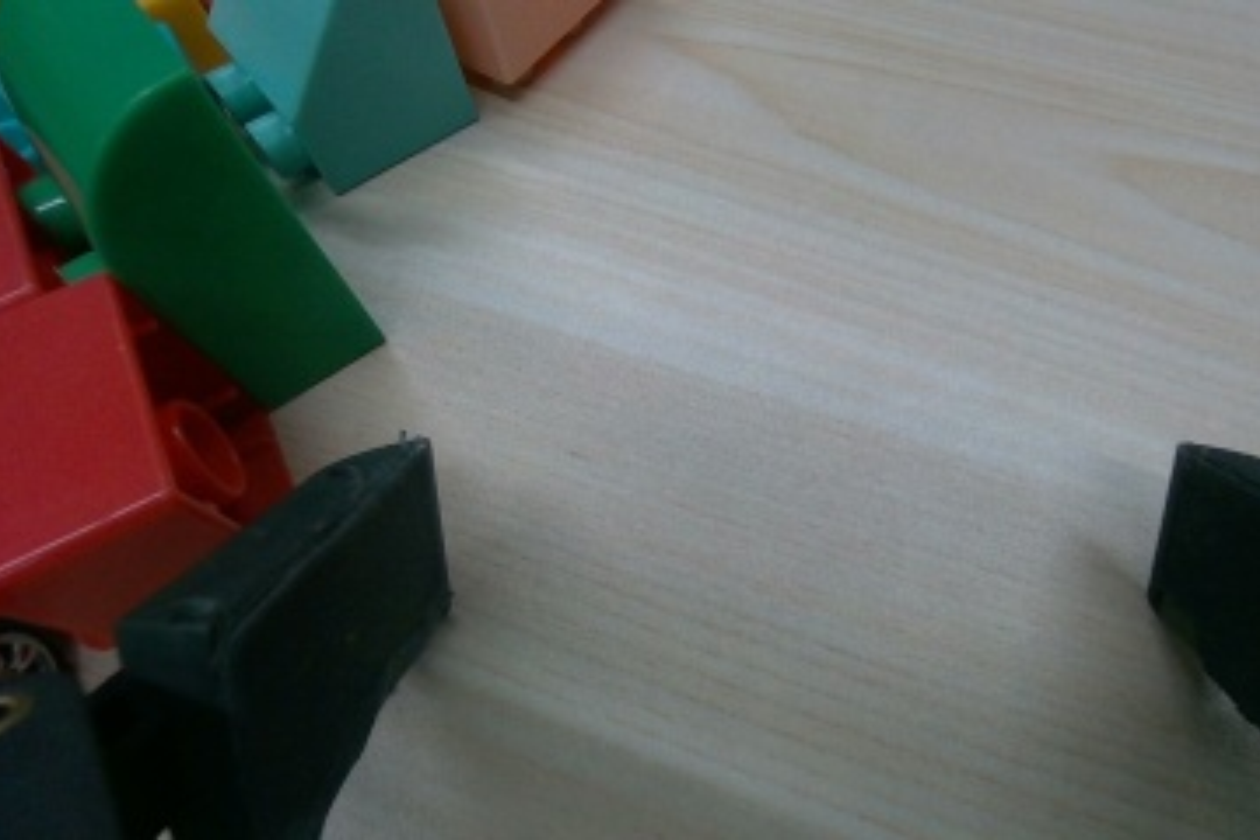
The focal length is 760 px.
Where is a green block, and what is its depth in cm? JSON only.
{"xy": [197, 236], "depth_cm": 8.5}
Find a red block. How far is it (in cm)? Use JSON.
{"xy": [134, 456], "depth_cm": 7.2}
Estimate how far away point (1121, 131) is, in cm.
13.7
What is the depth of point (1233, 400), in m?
0.111
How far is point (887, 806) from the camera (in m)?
0.087
